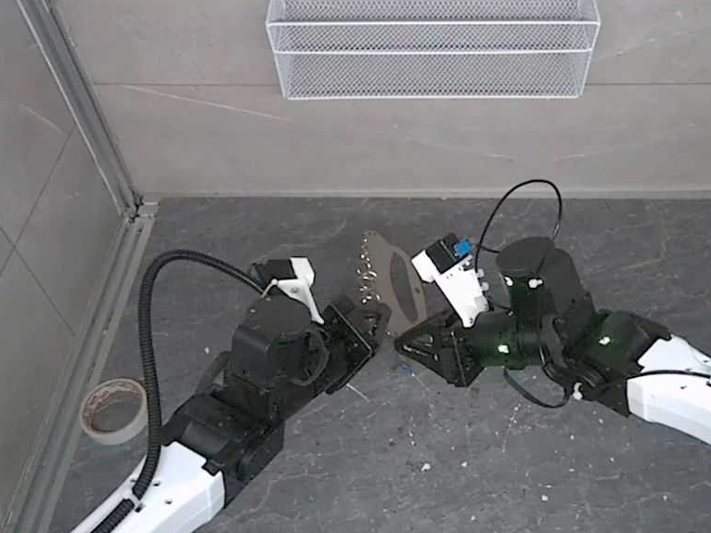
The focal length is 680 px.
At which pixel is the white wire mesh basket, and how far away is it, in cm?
(501, 44), 89.7 cm
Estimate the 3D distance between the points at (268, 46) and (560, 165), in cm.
56.5
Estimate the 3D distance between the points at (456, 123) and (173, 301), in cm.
55.1
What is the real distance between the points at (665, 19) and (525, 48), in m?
0.253
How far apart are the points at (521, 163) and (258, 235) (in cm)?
48.0
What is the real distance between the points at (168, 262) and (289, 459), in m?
0.406
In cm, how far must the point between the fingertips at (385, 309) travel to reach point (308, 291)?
10.2
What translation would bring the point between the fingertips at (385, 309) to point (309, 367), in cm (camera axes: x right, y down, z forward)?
-6.0, 3.9, -16.2
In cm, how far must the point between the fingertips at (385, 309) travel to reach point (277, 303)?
19.6
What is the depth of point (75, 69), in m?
1.035
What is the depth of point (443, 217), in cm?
120.2
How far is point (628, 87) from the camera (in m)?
1.088
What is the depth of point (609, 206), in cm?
122.0
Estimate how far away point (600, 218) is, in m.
1.207
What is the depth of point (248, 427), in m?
0.566
